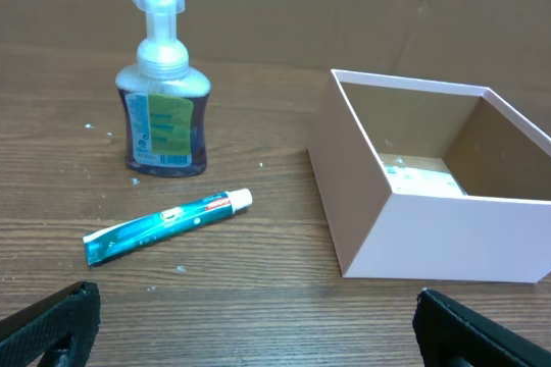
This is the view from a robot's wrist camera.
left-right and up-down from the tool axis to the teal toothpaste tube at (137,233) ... left by 9.6 centimeters and down by 8.3 centimeters
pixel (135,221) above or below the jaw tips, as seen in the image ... above
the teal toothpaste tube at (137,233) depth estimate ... 27.0 centimeters
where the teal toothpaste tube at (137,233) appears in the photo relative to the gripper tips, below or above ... above
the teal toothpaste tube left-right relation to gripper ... left
